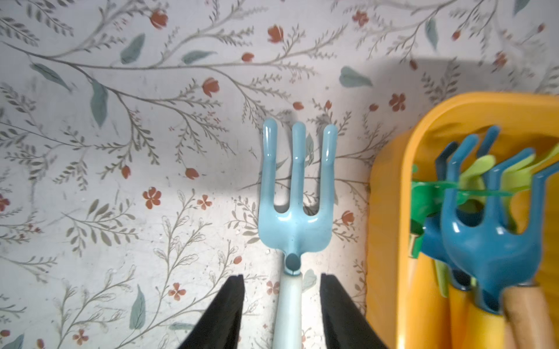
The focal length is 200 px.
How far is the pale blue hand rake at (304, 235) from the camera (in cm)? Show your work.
Physical size ≈ 6.2 cm
Opposite edges: (258, 233), (331, 237)
Apparent size = √((331 - 258)² + (237 - 233)²) = 73 px
Depth = focal length · physical size / apparent size = 200 · 6.2 / 73 = 17.0 cm
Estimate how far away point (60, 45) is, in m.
0.173
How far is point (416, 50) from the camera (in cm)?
18.3
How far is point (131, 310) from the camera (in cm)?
16.8
